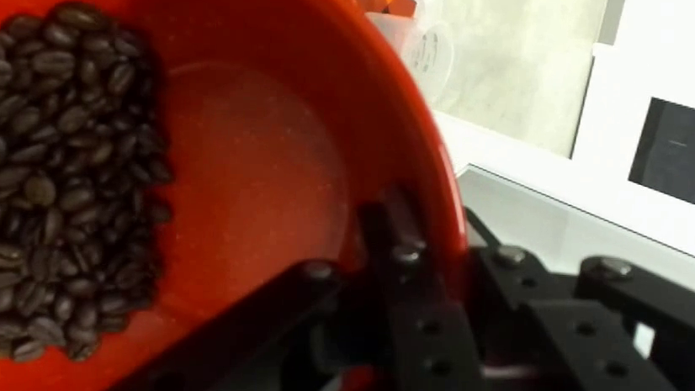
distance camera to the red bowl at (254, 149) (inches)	7.9
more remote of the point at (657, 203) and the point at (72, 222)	point at (657, 203)
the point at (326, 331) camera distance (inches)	4.6
